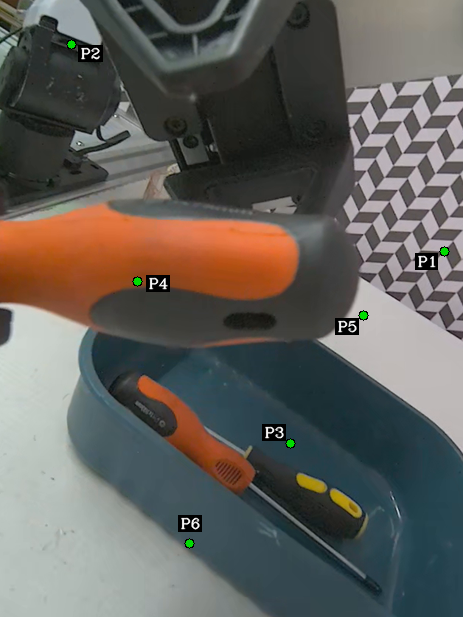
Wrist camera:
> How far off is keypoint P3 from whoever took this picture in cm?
I'd say 37 centimeters.
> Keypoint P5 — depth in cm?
Roughly 56 centimeters from the viewpoint.
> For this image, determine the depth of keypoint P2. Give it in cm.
Looks like 37 centimeters.
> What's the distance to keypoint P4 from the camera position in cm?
It's 7 centimeters away.
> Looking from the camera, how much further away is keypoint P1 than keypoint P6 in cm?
Estimated 34 centimeters.
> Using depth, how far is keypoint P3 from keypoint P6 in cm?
Best guess: 11 centimeters.
